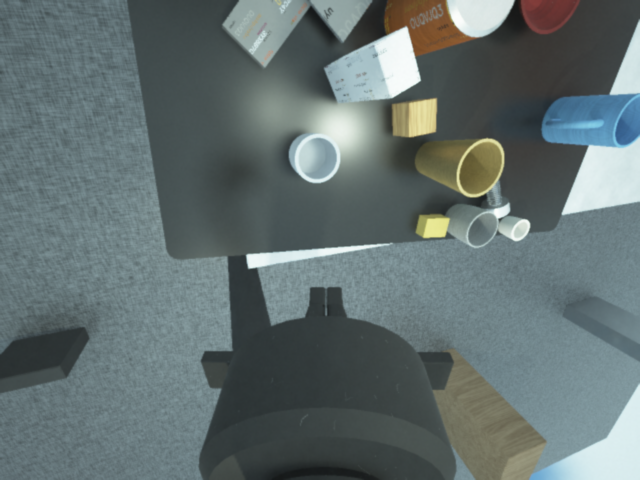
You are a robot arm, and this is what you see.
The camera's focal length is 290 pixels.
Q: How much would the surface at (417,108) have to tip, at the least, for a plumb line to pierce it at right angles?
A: About 1°
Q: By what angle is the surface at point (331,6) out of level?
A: About 12°
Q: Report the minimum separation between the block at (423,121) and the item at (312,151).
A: About 9.2 cm
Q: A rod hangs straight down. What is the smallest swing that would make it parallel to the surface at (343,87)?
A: About 0°
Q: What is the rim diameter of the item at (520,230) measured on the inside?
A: About 3.1 cm
